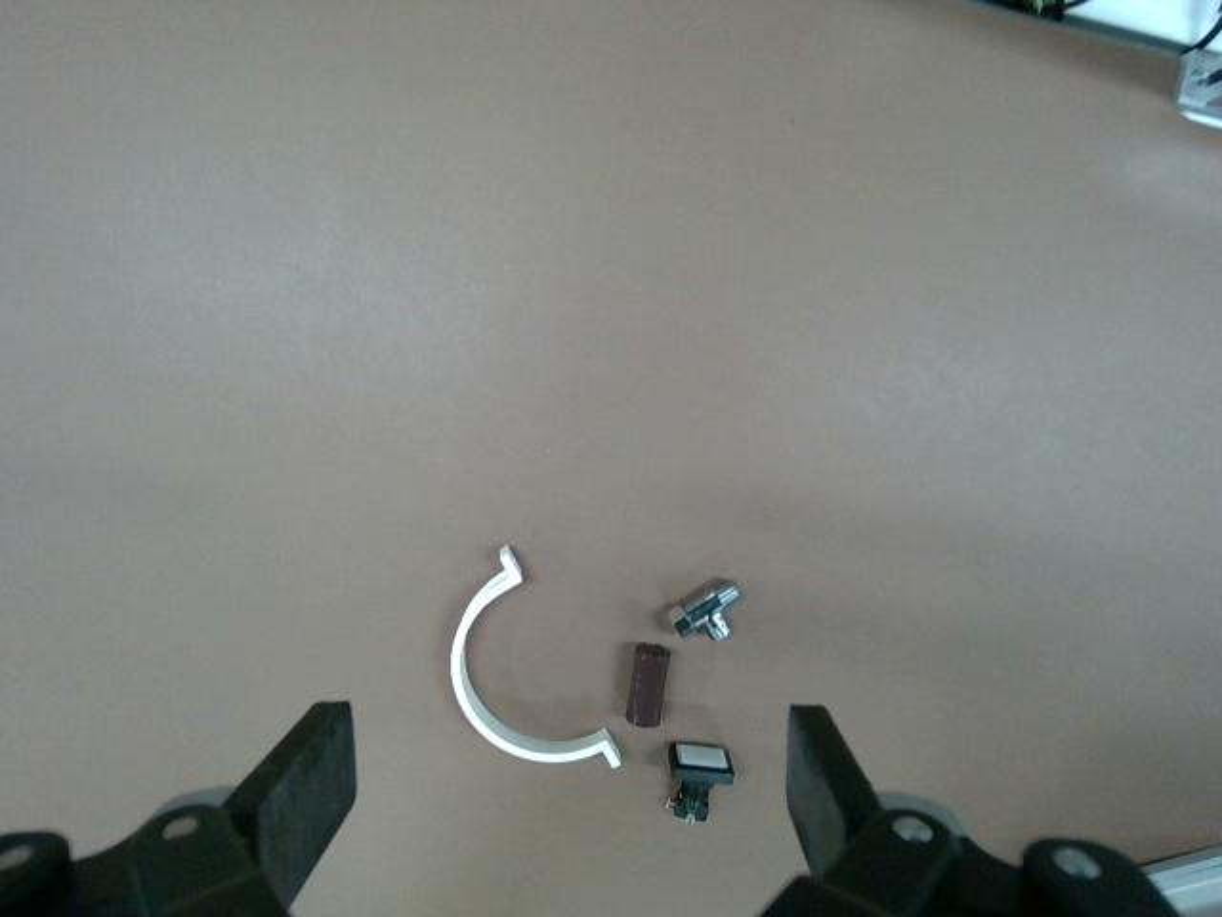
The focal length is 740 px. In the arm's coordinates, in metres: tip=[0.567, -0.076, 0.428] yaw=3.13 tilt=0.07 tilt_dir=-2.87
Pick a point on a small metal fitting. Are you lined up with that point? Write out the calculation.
Small metal fitting: at (701, 610)
Where the gripper would land: (569, 508)
Error right in the image ≈ 0.103 m
Error up in the image ≈ -0.083 m
Image right, in the arm's axes = (cos(yaw), sin(yaw)) = (cos(3.13), sin(3.13)) = (-1.000, 0.012)
Image up, in the arm's axes = (-sin(yaw), cos(yaw)) = (-0.012, -1.000)
Move = error right × image right + error up × image up = 0.103 × (-1.000, 0.012) + (-0.083) × (-0.012, -1.000) = (-0.102, 0.084) m
New position = tip + move = (0.567, -0.076) + (-0.102, 0.084) = (0.465, 0.008) m
Distance to move = √((-0.102)² + 0.084²) = 0.132 m
Lined up (within 0.02 m)? 0.132 ≥ 0.02, so no
